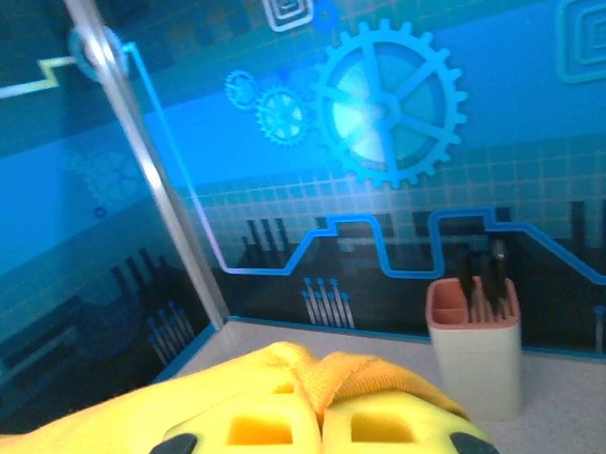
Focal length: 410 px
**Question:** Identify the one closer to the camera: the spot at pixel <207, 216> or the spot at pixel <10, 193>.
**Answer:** the spot at pixel <10, 193>

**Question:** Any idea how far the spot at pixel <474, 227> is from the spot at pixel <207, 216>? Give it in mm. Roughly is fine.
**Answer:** approximately 652 mm

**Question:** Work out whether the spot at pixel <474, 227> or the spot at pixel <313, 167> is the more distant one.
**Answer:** the spot at pixel <313, 167>

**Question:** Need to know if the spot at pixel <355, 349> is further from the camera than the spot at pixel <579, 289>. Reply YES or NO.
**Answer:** YES

